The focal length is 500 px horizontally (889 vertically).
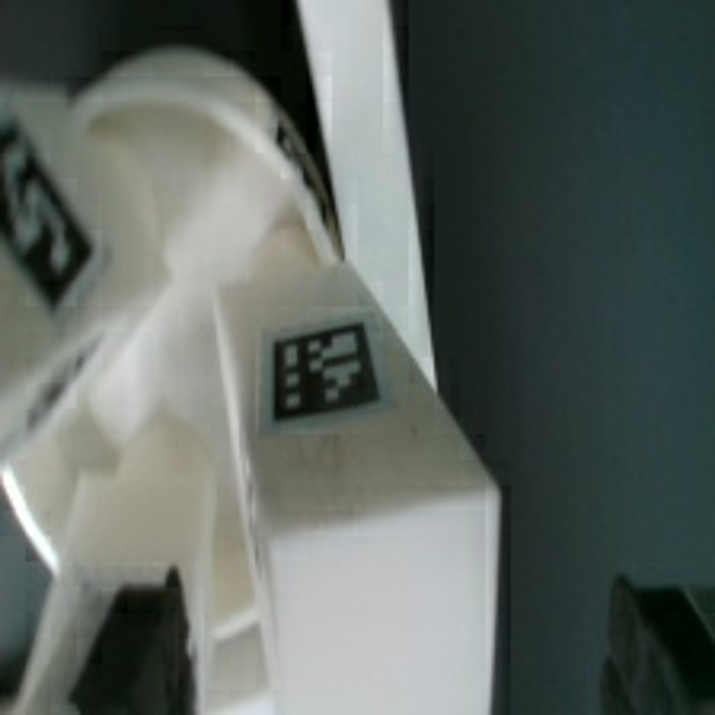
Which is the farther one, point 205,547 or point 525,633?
point 525,633

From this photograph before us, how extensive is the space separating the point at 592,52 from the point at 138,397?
0.158 m

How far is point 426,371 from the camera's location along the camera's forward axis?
147 mm

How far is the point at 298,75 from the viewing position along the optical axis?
0.154 metres

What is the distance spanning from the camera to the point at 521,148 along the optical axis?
166 mm

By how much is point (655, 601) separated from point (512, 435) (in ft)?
0.379

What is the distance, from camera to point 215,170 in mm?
148

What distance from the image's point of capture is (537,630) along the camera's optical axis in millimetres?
215

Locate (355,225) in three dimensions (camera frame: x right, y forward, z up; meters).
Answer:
(-0.002, 0.135, 0.019)

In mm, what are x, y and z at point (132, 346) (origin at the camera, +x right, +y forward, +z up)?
(-73, 160, 1)

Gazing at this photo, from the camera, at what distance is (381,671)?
0.082 meters

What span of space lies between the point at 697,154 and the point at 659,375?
0.047 metres

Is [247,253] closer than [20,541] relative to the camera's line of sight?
Yes

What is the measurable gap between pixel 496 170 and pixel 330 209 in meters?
0.058

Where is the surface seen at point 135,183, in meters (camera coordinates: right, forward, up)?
(-0.060, 0.134, 0.025)

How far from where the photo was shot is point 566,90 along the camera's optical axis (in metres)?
0.163

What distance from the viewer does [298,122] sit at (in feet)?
0.515

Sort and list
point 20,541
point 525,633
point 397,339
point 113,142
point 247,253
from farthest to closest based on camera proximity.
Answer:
point 525,633 > point 20,541 > point 247,253 > point 113,142 > point 397,339

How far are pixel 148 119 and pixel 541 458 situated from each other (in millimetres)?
151

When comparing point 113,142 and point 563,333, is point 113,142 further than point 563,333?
No

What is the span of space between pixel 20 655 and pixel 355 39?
0.182m

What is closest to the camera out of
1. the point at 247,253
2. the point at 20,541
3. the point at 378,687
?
the point at 378,687

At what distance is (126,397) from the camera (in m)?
0.164
